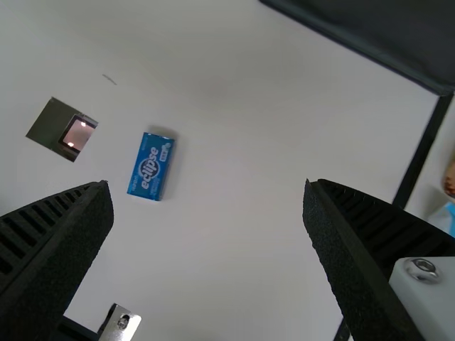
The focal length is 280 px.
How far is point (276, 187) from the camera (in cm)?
35.8
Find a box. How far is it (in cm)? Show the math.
Position in the image: (151, 166)
Opposite edges: (143, 198), (159, 136)
Apparent size = sqrt((159 - 143)**2 + (198 - 136)**2) = 64 px
Real size ~ 7.6 cm
Distance from the camera = focal length * real size / apparent size = 280 * 7.6 / 64 = 33.2 cm
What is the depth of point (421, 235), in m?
0.08
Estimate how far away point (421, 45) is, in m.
0.33
